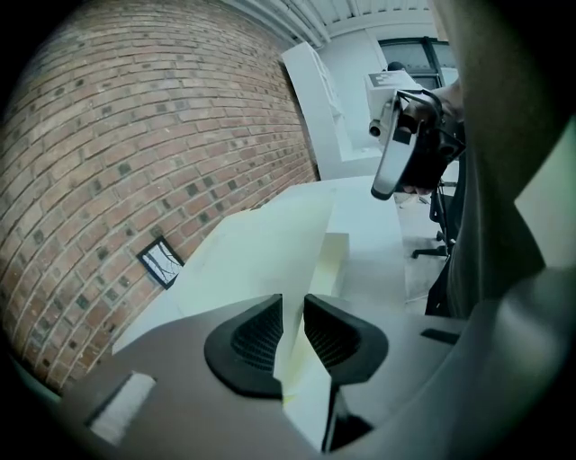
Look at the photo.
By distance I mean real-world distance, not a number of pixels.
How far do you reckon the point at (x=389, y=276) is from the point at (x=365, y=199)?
320 mm
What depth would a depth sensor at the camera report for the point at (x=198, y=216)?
476 mm
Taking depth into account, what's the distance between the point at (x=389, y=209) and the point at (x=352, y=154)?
1153 mm
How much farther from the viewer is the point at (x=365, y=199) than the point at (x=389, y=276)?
243 mm
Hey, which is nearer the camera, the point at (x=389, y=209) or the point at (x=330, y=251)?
The point at (x=330, y=251)
